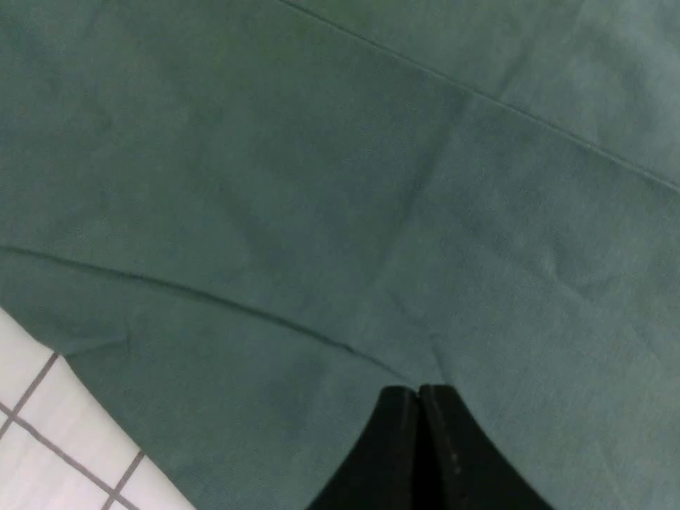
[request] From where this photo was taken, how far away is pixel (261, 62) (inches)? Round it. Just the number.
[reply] 10
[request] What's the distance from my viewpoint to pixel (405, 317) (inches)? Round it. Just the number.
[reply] 9
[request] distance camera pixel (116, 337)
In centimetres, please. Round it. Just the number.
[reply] 24
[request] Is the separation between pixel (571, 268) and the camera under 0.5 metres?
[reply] yes
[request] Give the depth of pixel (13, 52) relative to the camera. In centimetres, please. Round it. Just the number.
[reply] 27
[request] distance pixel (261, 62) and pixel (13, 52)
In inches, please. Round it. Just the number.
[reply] 4
